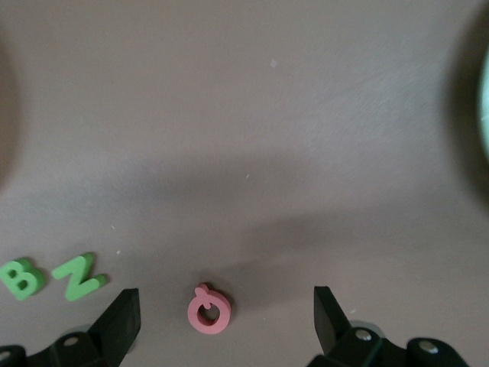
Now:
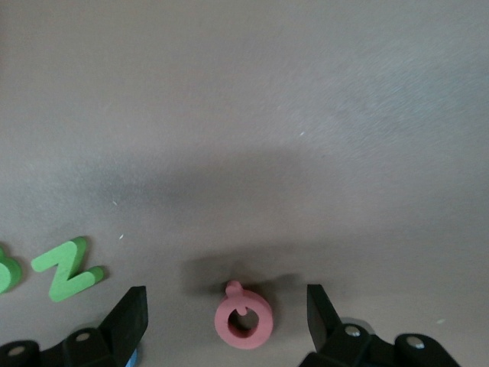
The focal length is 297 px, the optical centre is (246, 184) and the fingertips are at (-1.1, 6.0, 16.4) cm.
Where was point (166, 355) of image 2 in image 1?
[153, 340]
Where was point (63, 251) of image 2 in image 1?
[75, 264]
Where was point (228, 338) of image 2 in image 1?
[198, 326]
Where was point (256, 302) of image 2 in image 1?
[217, 299]
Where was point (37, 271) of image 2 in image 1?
[55, 278]
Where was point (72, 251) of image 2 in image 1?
[82, 263]
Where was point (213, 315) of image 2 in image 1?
[186, 309]
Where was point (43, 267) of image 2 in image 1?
[60, 275]
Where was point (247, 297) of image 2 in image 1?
[210, 295]
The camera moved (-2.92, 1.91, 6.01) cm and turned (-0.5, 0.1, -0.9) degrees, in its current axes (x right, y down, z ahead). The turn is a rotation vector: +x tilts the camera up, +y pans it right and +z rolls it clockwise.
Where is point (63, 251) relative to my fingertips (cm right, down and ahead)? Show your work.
Match in image 1: (75, 264)
Lens distortion: small
Without the rotation = (75, 264) rotated by (0.5, -0.1, 0.9) degrees = (73, 259)
Disparity in x = 73 - 63 = 10 px
Pixels from centre = 73 - 246 = -173 px
Depth = (focal length * move right - pixels from centre * move ahead) / disparity = (297 * (-2.92) - (-173) * 6.01) / 10 = (-867.24 - (-1039.73)) / 10 = 172.49 / 10 = 17.2 cm
Right of the camera ~ -10.7 cm
Down from the camera ~ 4.0 cm
Offset = (right, down, depth) - fingertips = (-10.7, 4.0, 17.2) - (-1.1, 6.0, 16.4) = (-9.6, -2.0, 0.8) cm
Would closing now pinch that exact spot? no
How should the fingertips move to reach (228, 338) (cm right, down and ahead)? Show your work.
Match in image 1: (198, 326)
Lens distortion: small
Without the rotation = (198, 326) rotated by (0.5, -0.1, 0.9) degrees = (195, 322)
Disparity in x = 195 - 228 = -33 px
Pixels from centre = 195 - 246 = -51 px
Depth = (focal length * move right - pixels from centre * move ahead) / disparity = (297 * (-2.92) - (-51) * 6.01) / (-33) = (-867.24 - (-306.51)) / (-33) = -560.73 / (-33) = 17.0 cm
Right of the camera = (x - centre x) * depth / focal length = (228 - 246) * 17.0 / 297 = -1.0 cm
Down from the camera = (y - centre y) * depth / focal length = (338 - 184) * 17.0 / 297 = 8.8 cm
Offset = (right, down, depth) - fingertips = (-1.0, 8.8, 17.0) - (-1.1, 6.0, 16.4) = (0.1, 2.8, 0.6) cm
Would closing now pinch that exact spot? no
